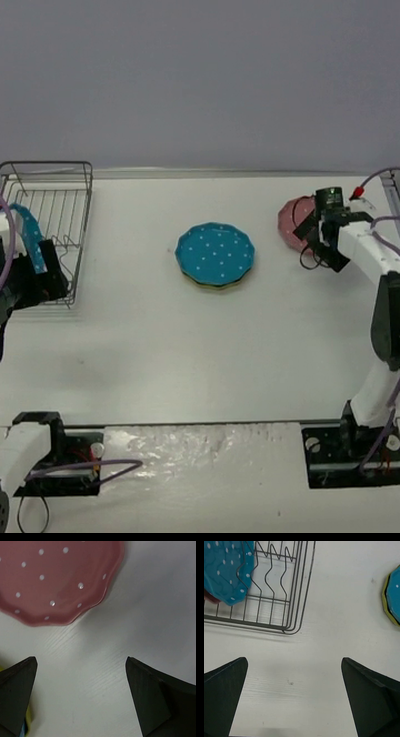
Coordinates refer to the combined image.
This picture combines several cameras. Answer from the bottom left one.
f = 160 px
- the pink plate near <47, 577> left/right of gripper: Left.
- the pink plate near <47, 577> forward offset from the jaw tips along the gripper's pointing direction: 11.1 centimeters.
